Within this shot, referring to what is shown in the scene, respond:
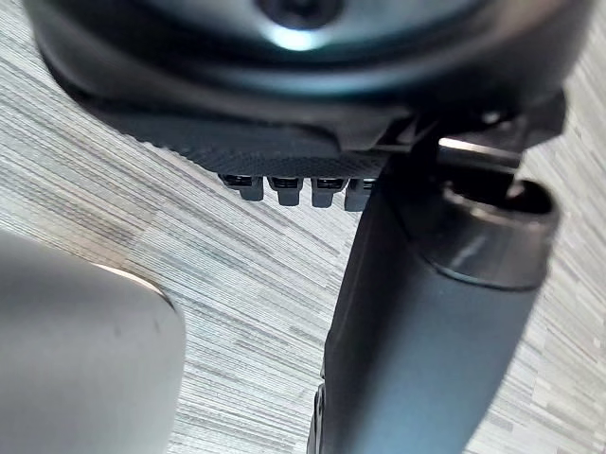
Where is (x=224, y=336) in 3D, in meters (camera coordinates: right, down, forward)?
(-0.177, 0.185, 0.555)

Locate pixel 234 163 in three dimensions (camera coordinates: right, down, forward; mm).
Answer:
(-21, -20, 72)

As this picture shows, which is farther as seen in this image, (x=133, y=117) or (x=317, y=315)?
(x=317, y=315)

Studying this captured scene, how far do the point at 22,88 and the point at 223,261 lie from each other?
0.425 m

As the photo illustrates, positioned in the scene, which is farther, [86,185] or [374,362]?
[86,185]

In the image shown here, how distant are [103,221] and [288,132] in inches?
21.76

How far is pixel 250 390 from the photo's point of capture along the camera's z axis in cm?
57.2

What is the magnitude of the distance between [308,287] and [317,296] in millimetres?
32

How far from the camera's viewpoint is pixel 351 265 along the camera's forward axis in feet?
0.223

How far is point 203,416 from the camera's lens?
0.532m

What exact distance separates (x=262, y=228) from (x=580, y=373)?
1368 mm

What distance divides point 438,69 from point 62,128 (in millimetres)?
624

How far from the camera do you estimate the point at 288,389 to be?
23.80 inches

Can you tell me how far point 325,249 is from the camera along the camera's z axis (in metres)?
0.654

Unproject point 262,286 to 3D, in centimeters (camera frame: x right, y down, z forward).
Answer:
(-10.9, 9.2, 59.0)

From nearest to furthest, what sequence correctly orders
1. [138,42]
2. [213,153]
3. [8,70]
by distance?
[138,42]
[213,153]
[8,70]

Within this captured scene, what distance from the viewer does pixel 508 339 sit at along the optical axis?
0.048 meters

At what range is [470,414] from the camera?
0.055m

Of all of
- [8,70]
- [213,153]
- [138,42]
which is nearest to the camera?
[138,42]

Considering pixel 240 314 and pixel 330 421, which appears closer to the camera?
pixel 330 421

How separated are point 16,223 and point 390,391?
1.996 feet

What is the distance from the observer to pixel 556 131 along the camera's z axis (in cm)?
5.2

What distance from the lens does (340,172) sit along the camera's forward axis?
2.94 inches
